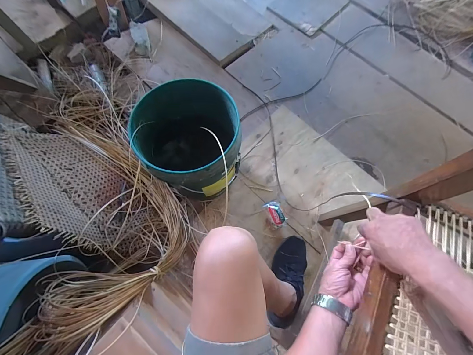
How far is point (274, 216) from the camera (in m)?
0.839
